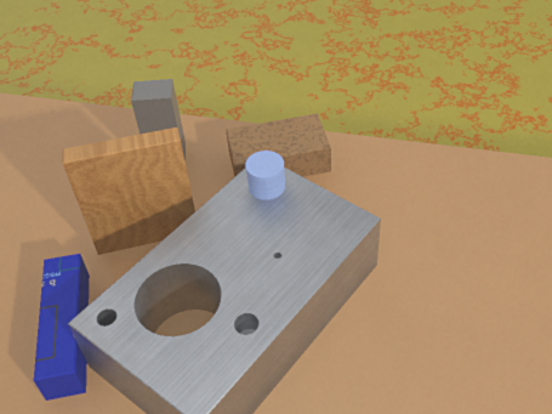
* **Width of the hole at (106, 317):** 0.4 in
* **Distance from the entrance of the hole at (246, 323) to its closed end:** 0.5 in
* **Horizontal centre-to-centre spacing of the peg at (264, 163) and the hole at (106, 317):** 4.3 in
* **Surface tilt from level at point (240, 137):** 0 deg
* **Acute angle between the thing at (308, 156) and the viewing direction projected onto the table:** 82 deg
